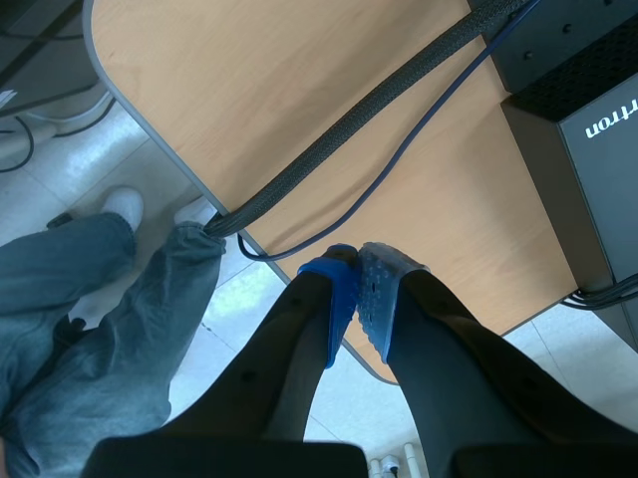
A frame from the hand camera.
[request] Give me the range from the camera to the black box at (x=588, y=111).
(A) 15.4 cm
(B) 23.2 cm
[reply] B
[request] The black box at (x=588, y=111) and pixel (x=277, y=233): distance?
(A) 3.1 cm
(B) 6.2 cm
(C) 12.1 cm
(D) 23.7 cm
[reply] D
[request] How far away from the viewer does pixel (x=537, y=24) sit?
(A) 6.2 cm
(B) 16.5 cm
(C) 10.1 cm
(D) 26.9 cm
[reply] D
